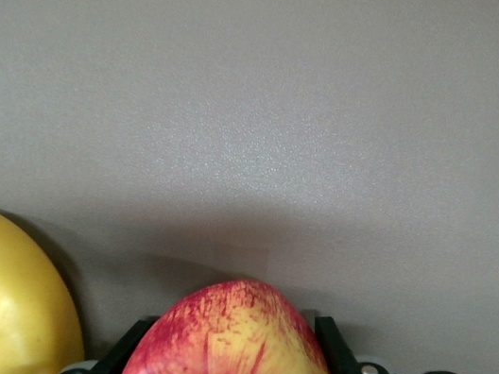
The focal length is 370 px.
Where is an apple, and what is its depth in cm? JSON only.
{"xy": [232, 350], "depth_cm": 10.4}
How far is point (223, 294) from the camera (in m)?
0.12
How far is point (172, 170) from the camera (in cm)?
15.4
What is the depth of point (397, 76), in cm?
15.9
